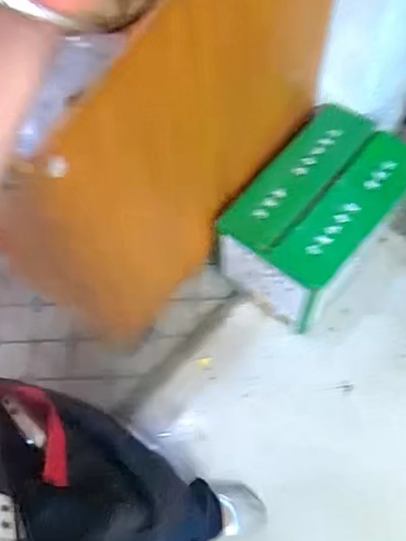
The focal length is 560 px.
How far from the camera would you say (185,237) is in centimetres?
131.8

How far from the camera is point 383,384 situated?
4.256 feet

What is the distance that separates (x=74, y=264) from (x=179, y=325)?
31.3cm

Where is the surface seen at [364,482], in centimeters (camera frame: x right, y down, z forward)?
(36.6, 48.1, 123.1)

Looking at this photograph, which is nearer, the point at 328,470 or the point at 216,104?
the point at 216,104

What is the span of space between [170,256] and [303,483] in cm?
61.4

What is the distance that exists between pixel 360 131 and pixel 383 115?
0.185 m

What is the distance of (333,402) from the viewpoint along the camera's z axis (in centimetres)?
129.8

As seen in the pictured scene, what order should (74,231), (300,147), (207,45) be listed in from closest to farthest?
(207,45)
(74,231)
(300,147)

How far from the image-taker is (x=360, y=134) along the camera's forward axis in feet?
4.245

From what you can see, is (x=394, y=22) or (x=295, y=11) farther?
(x=394, y=22)

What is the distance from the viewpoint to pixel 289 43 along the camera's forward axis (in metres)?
0.918

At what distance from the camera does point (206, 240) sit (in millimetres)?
1345

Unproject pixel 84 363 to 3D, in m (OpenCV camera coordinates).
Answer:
(-0.287, 0.227, 1.347)

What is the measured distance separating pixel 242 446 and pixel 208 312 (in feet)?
1.126

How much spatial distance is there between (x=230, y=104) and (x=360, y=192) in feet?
1.320

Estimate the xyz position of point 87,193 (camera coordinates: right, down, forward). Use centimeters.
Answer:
(-22.7, -15.1, 111.0)

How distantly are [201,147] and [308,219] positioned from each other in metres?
0.290

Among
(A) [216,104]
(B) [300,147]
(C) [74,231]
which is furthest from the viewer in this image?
(B) [300,147]

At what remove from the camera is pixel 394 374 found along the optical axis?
1.303 m

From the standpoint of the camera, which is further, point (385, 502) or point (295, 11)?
point (385, 502)

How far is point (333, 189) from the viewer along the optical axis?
4.088 ft

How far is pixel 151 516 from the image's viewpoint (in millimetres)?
615
